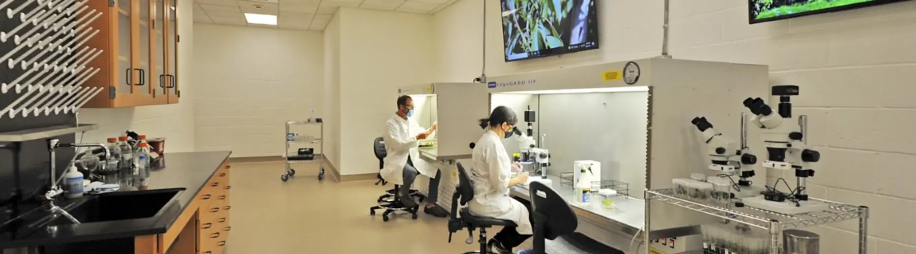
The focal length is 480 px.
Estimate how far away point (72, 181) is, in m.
2.092
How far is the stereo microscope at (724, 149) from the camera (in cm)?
187.7
